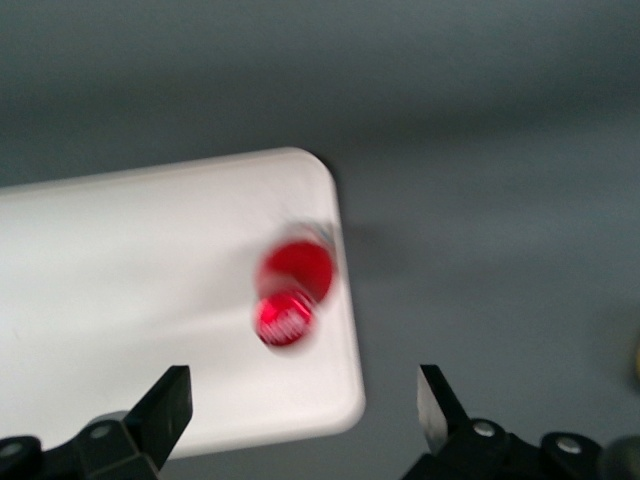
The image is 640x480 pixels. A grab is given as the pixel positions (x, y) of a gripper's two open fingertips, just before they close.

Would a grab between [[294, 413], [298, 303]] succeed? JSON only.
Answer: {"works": false, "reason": "finger_hits_object"}

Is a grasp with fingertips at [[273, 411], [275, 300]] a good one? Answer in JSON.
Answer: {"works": false, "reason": "finger_hits_object"}

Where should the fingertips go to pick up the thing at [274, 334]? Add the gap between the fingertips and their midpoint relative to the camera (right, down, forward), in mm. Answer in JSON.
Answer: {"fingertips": [[224, 302], [346, 295]], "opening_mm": 85, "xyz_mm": [-27, 40, 268]}

